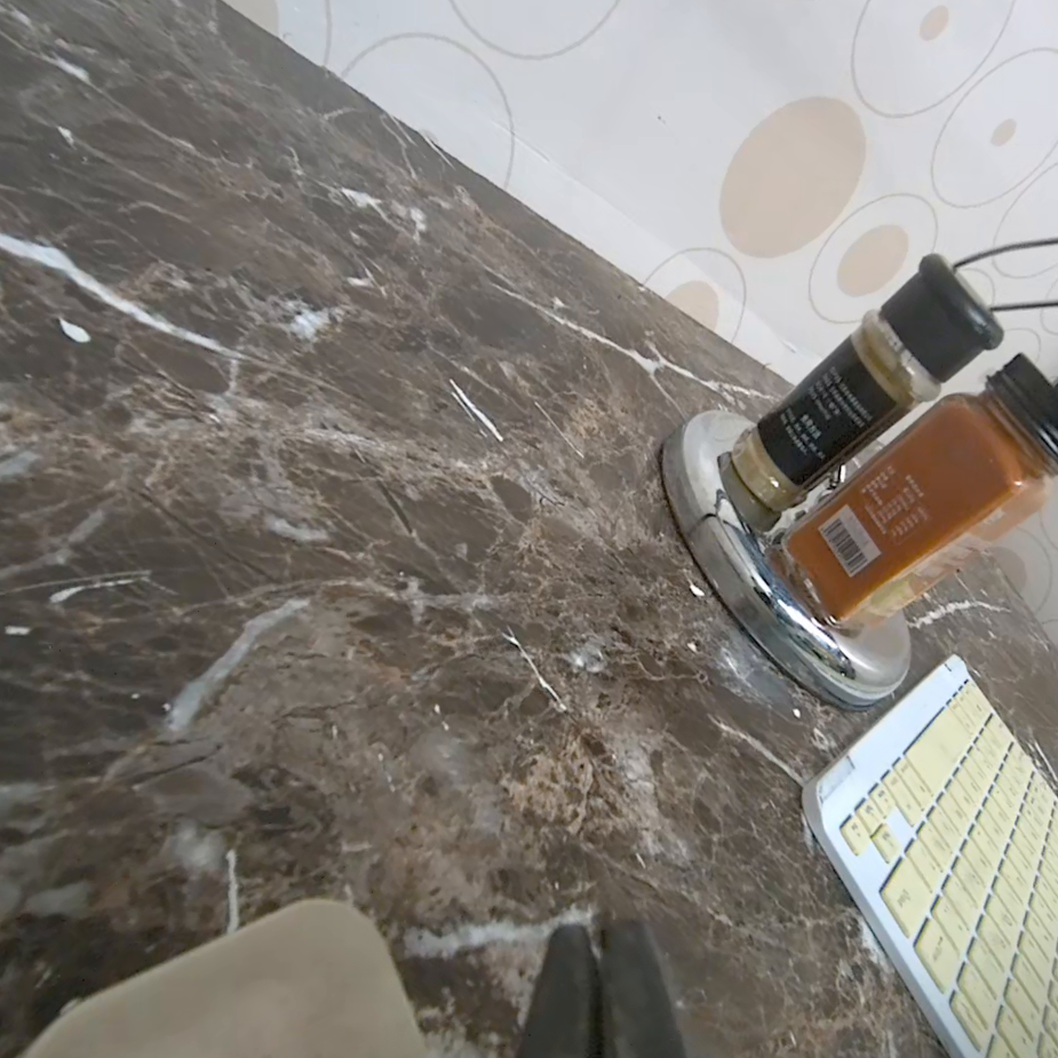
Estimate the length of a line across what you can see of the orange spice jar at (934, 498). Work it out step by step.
Real size ≈ 4.6 cm
Edge pixels: (889, 446), (978, 548)
Size in pixels = √((978 − 889)² + (548 − 446)²) = 135 px
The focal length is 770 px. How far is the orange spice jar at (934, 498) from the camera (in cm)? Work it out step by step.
Distance from the camera = focal length × real size / size in pixels = 770 × 4.6 / 135 = 26.2 cm
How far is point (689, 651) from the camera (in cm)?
26.4
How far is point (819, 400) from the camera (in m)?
0.31
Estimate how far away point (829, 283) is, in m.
0.60
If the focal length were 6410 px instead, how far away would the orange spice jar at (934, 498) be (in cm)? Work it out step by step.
Distance from the camera = focal length × real size / size in pixels = 6410 × 4.6 / 135 = 218.4 cm
